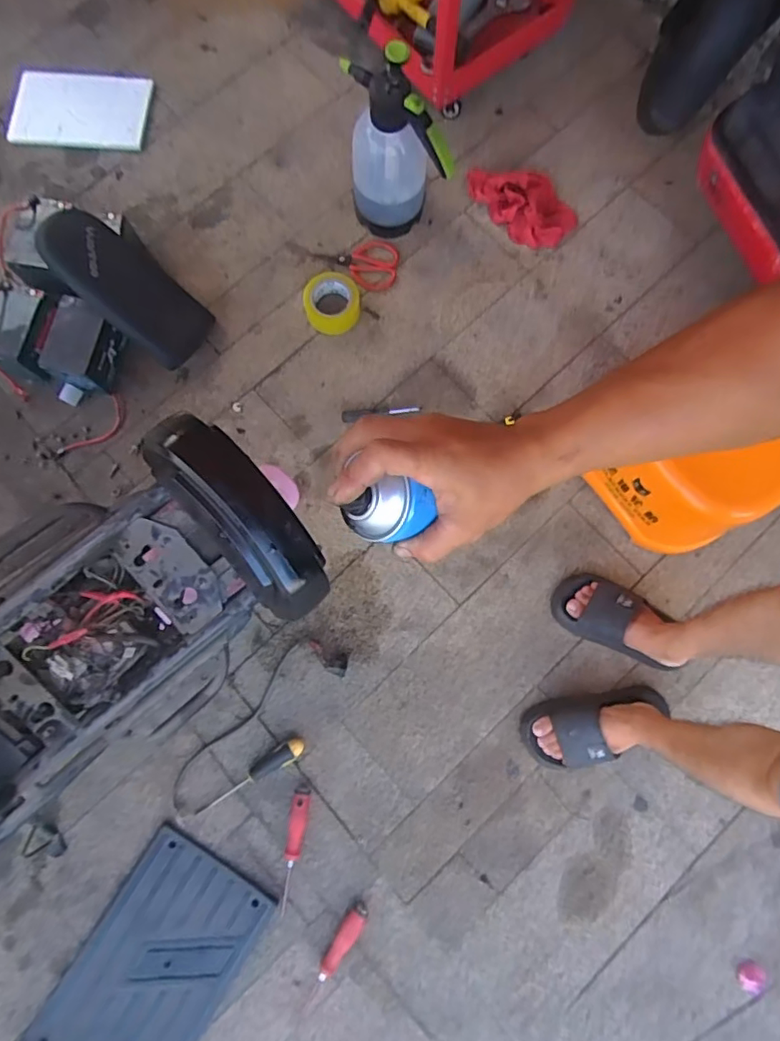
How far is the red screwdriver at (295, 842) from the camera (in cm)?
98.4
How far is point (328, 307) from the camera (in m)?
1.13
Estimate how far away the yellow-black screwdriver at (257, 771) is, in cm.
99.4
